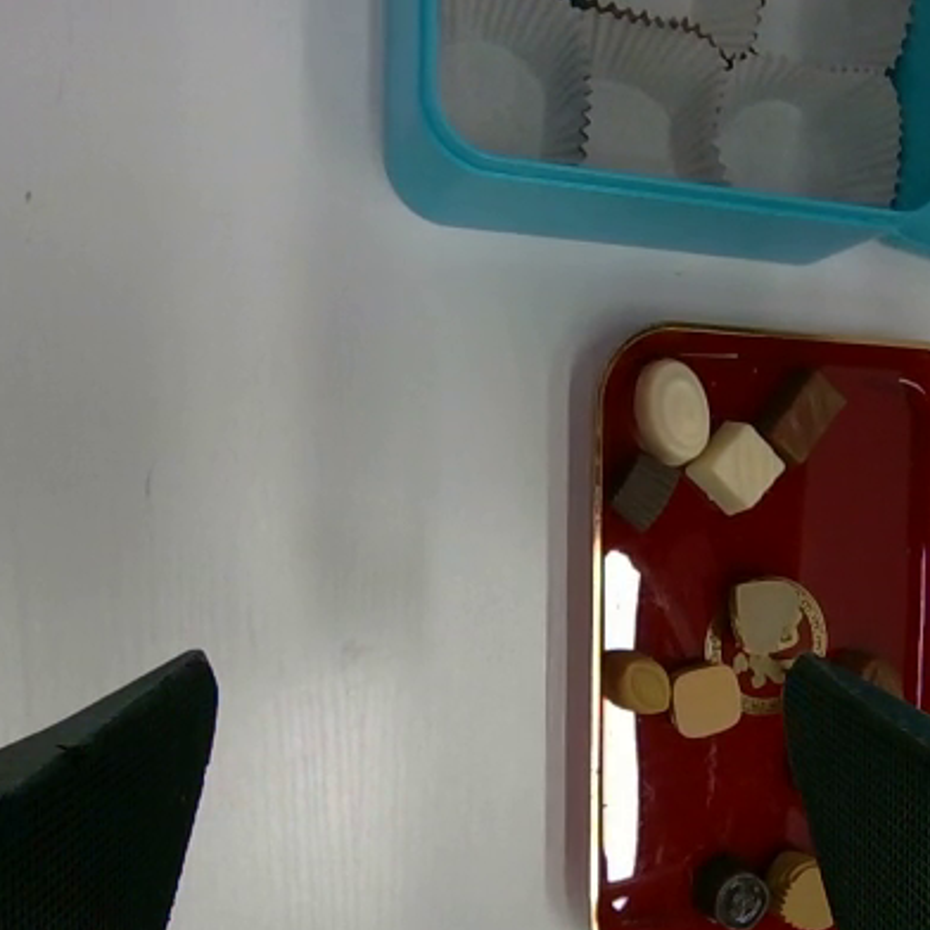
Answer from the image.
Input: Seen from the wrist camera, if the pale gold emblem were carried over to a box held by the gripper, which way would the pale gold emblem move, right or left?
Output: Left.
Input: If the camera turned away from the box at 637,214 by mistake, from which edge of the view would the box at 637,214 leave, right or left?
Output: Right.
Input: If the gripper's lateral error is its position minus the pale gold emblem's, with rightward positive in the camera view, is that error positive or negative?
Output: Negative.
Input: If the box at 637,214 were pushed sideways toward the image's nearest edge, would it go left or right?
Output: Right.
